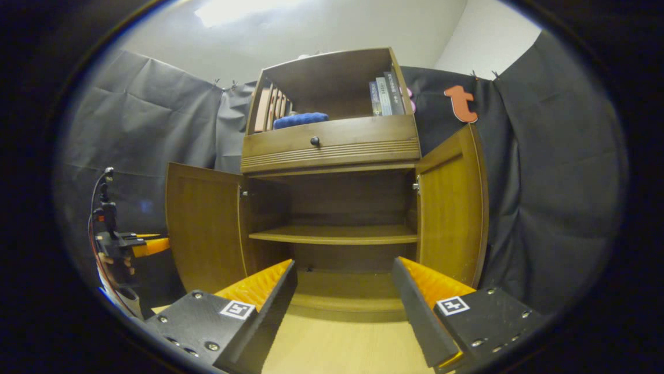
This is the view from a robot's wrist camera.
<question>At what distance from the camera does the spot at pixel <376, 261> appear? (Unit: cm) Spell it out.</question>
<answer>eighty-two centimetres</answer>
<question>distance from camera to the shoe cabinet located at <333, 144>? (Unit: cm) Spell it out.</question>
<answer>fifty centimetres</answer>
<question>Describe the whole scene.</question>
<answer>A brown wooden cabinet stands in front of black fabric hangings, seen through a wide fisheye lens. Its top shelf has books at both ends and a blue item, while the shelved space beneath the drawer looks empty. Two black and orange gripper fingers with square printed markers reach in from the bottom, and an orange letter-like shape is at the upper right.</answer>
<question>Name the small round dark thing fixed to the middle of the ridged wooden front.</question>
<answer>A drawer knob</answer>
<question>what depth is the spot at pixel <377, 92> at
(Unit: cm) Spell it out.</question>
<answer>sixty-three centimetres</answer>
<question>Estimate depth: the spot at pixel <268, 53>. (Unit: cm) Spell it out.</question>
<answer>one hundred fifty-two centimetres</answer>
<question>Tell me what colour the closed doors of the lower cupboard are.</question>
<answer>The doors are open, not closed; they're brown wood.</answer>
